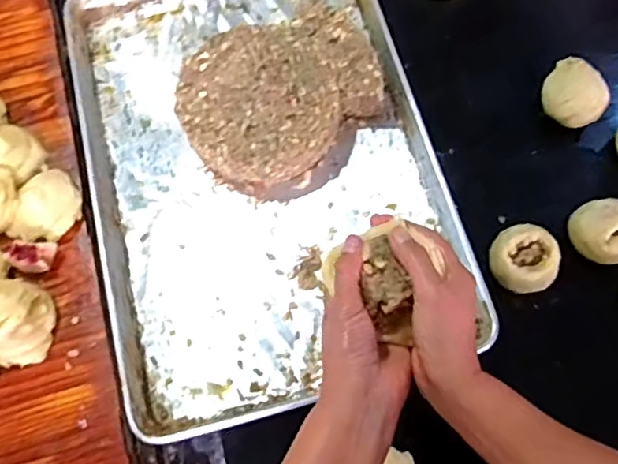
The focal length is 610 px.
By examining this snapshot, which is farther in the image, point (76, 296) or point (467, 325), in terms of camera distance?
point (76, 296)

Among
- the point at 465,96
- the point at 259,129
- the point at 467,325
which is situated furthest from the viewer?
the point at 465,96

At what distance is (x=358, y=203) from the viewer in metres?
0.77

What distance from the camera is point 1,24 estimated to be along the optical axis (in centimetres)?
84.6

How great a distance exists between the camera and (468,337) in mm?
446

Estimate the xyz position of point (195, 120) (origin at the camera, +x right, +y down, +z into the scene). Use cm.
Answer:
(-13.6, -13.5, 75.0)

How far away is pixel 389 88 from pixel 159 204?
1.077ft

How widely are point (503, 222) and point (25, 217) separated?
569mm

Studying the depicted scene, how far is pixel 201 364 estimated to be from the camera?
694mm

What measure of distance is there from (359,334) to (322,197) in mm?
356

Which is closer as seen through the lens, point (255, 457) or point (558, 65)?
point (255, 457)

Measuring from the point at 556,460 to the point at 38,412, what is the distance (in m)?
0.53

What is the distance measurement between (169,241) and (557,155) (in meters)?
0.50

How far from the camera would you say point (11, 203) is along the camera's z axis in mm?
736

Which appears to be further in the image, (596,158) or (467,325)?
(596,158)

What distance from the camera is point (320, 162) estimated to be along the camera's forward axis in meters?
0.79

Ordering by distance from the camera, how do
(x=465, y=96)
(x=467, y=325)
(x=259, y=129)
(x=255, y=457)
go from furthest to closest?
1. (x=465, y=96)
2. (x=259, y=129)
3. (x=255, y=457)
4. (x=467, y=325)

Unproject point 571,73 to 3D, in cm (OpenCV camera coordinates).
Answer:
(32.8, -19.7, 75.2)

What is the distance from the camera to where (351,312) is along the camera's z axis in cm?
45.0

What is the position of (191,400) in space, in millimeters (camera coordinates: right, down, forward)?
(-128, 186, 678)

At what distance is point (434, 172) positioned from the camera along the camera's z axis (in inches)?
28.84

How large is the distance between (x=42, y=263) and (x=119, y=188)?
0.13m

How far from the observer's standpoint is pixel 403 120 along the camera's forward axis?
30.93 inches
